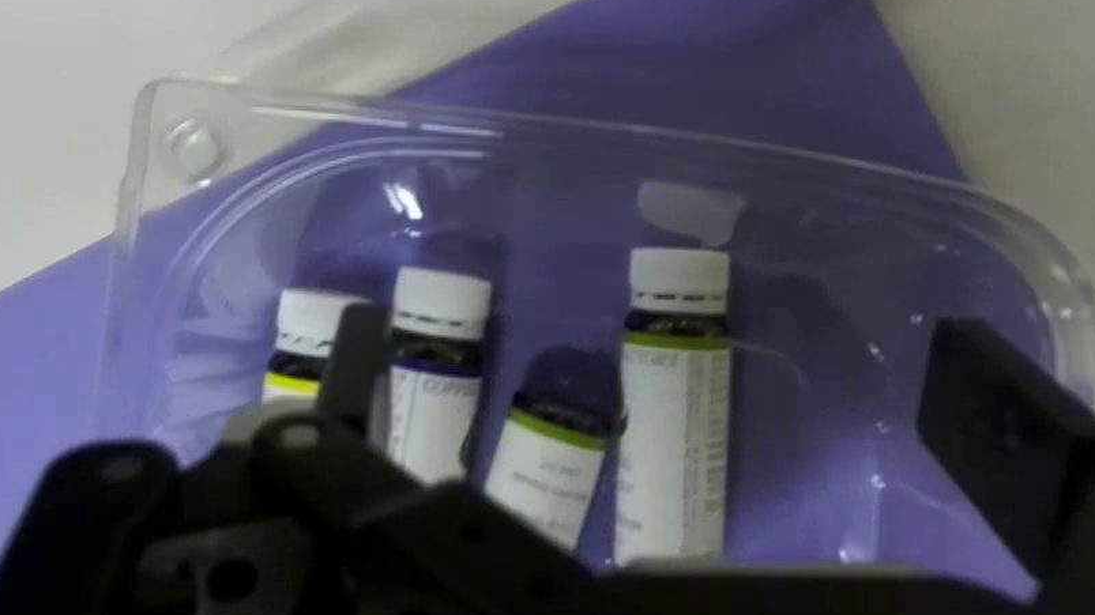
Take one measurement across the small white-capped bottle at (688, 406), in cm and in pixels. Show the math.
True size ≈ 2.4 cm
Edges: (622, 404), (730, 408)
Apparent size = √((730 - 622)² + (408 - 404)²) = 108 px
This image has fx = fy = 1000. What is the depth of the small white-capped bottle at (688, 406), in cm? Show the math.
Distance from the camera = focal length · true size / apparent size = 1000 · 2.4 / 108 = 22.2 cm
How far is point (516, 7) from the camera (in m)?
0.243
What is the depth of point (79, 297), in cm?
24.8
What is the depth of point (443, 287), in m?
0.229
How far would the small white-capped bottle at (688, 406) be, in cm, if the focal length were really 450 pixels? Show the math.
Distance from the camera = focal length · true size / apparent size = 450 · 2.4 / 108 = 10.0 cm
